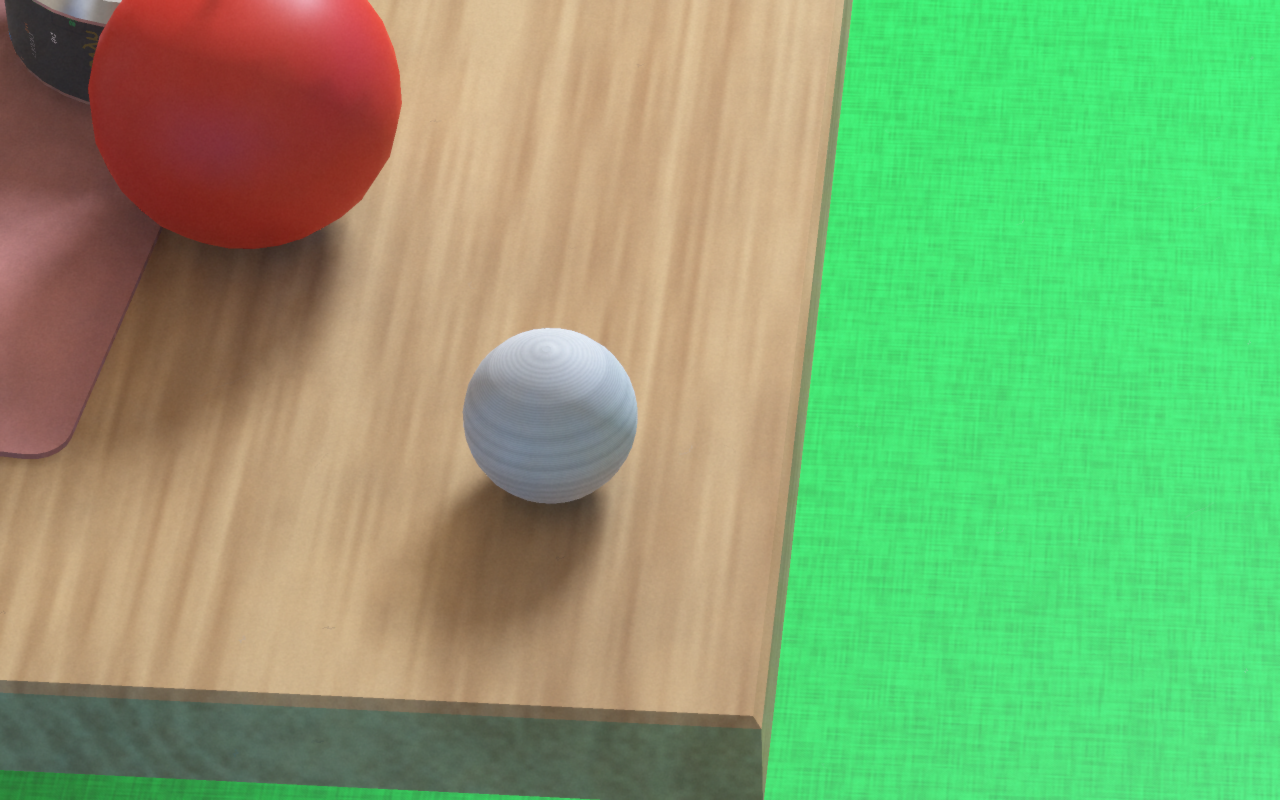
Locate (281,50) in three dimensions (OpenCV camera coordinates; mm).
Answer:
(-84, -82, 1167)

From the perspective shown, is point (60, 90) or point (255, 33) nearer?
point (255, 33)

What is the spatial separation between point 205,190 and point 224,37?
37 mm

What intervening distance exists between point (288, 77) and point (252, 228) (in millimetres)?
40

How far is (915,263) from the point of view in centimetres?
220.9

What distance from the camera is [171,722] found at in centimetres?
110.2

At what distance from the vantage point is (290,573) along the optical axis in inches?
44.29

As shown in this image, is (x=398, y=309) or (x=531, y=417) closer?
(x=531, y=417)

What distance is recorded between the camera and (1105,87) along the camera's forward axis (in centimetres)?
230.2

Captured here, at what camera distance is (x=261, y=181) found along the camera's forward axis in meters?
1.17

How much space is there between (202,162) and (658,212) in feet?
0.39

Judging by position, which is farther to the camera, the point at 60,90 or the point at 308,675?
the point at 60,90

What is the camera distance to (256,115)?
3.820 feet

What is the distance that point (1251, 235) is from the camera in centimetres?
221.7

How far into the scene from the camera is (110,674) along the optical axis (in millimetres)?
1102

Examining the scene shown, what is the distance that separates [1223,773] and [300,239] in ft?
2.73

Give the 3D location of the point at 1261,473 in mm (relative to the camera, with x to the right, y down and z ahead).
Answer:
(262, 31, 2097)
